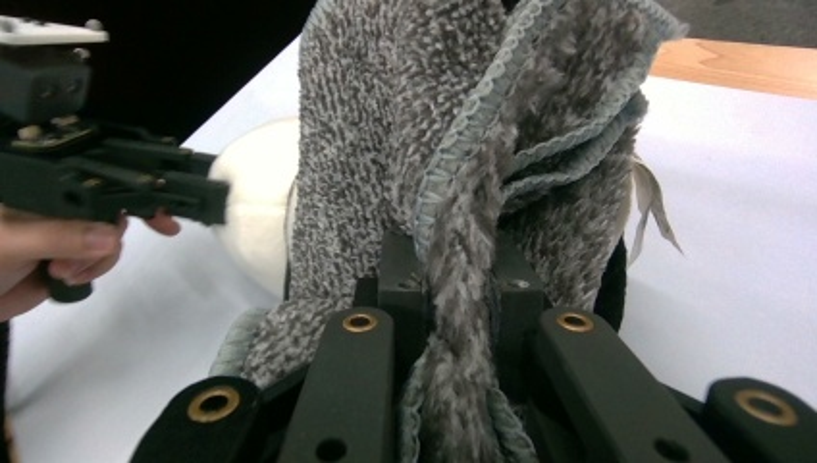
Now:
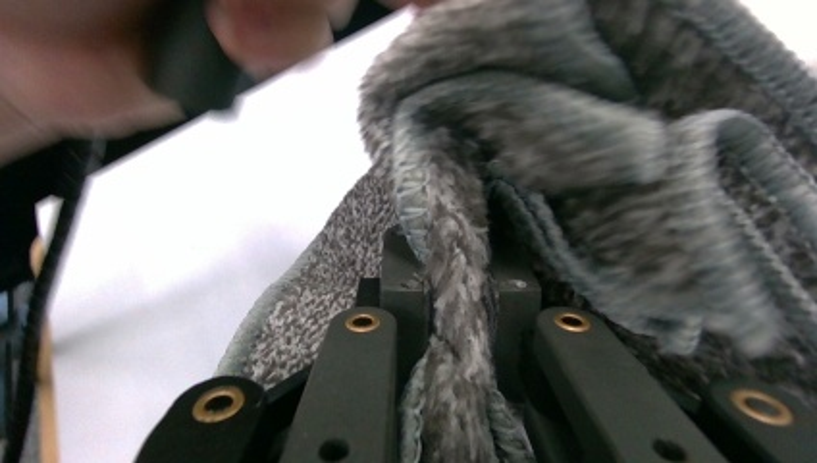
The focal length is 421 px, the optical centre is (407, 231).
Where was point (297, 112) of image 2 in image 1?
hidden
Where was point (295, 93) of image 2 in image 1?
hidden
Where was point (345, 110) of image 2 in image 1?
hidden
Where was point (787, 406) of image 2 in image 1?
on the gripper
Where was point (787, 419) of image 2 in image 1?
on the gripper
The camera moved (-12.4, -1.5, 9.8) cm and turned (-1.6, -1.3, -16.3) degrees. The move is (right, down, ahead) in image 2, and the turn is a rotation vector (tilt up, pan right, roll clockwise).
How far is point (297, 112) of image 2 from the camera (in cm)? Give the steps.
In image 1: hidden, so can't triangulate
Depth by eye ≈ 35.1 cm
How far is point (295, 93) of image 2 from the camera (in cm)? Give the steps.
In image 1: hidden, so can't triangulate
Depth by eye ≈ 36.9 cm
